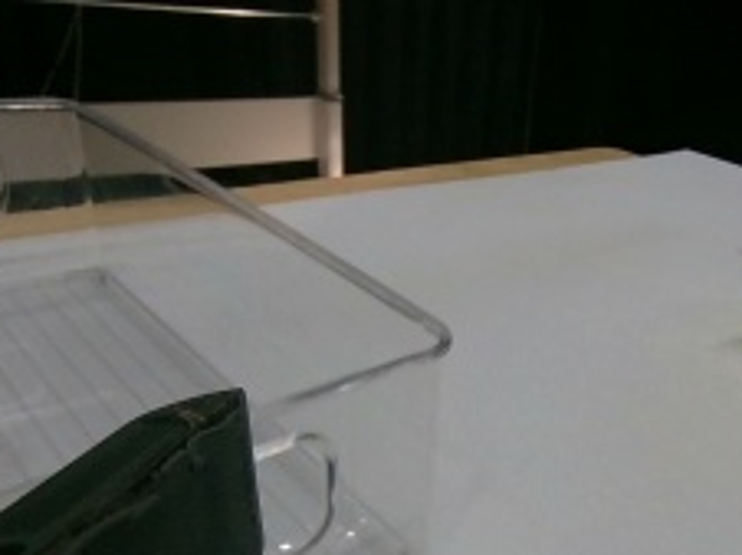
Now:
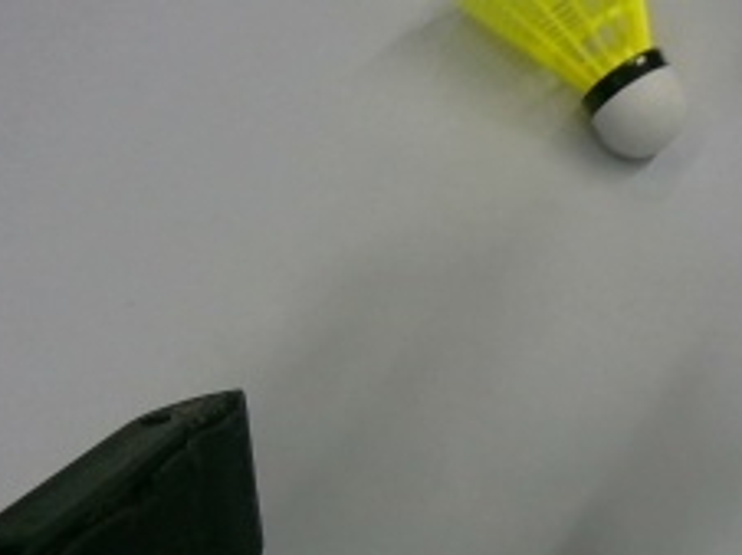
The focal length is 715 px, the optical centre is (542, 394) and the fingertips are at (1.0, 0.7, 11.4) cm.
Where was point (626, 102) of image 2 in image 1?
out of view
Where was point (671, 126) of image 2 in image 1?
out of view
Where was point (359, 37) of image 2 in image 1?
[702, 337]
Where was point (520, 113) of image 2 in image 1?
out of view
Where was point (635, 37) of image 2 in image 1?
out of view
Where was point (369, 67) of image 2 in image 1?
[703, 352]
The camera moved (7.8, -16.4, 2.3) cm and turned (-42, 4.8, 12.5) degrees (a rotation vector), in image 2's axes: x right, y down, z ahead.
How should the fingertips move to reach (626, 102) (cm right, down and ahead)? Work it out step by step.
Same point in image 1: out of view, so can't triangulate
Estimated depth ≈ 19.9 cm
Right of the camera = (x - centre x) · depth / focal length = (626 - 542) · 19.9 / 715 = 2.3 cm
Down from the camera = (y - centre y) · depth / focal length = (102 - 394) · 19.9 / 715 = -8.1 cm
Offset = (right, down, depth) - fingertips = (2.3, -8.1, 19.9) - (1.0, 0.7, 11.4) = (1.3, -8.8, 8.5) cm
Between the fingers? no
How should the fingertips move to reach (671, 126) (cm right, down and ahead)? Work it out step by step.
Same point in image 1: out of view, so can't triangulate
Estimated depth ≈ 20.6 cm
Right of the camera = (x - centre x) · depth / focal length = (671 - 542) · 20.6 / 715 = 3.7 cm
Down from the camera = (y - centre y) · depth / focal length = (126 - 394) · 20.6 / 715 = -7.7 cm
Offset = (right, down, depth) - fingertips = (3.7, -7.7, 20.6) - (1.0, 0.7, 11.4) = (2.7, -8.4, 9.2) cm
Between the fingers? no
